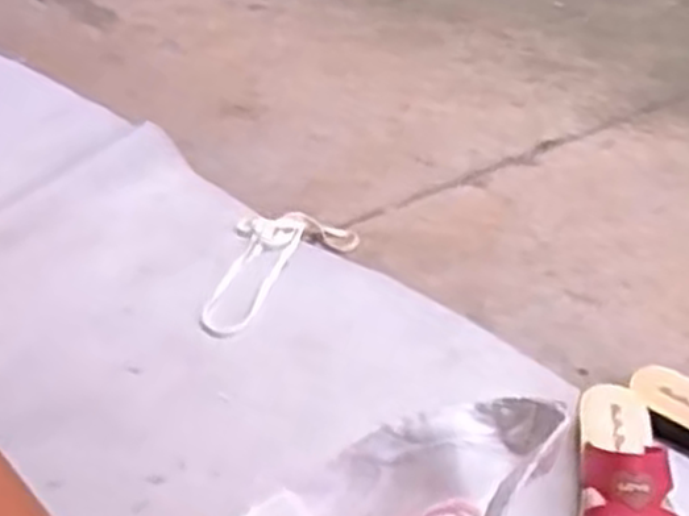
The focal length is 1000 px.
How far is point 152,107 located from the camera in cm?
149.9

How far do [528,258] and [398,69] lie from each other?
0.523 metres

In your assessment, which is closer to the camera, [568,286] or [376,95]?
[568,286]

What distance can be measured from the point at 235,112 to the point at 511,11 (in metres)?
0.585

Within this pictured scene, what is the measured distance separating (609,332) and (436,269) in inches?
8.19

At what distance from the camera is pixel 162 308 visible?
115.2 cm

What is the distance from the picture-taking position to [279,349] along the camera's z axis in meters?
1.082

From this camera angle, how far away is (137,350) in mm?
1095

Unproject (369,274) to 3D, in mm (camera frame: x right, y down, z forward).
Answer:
(29, 20, 1196)

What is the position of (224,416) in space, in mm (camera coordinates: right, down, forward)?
(-124, 164, 1022)

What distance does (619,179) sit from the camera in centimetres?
134.9

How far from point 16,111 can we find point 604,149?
0.902 meters

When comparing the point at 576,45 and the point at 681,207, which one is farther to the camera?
the point at 576,45

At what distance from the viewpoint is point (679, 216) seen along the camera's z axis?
4.247 feet

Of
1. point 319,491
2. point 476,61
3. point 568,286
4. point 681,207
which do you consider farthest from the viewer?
point 476,61

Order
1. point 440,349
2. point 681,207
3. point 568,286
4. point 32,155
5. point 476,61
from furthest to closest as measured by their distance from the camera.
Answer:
point 476,61 > point 32,155 > point 681,207 > point 568,286 > point 440,349

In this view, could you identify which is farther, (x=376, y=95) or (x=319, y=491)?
(x=376, y=95)

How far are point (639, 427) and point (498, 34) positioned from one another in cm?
90.6

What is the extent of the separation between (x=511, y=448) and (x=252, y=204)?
2.623 feet

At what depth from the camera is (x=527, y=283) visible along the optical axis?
118.7 cm

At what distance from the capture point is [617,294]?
46.32 inches

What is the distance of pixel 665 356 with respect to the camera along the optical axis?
109.9 centimetres

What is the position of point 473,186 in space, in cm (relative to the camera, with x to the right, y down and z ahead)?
(17.0, -9.5, 133.7)
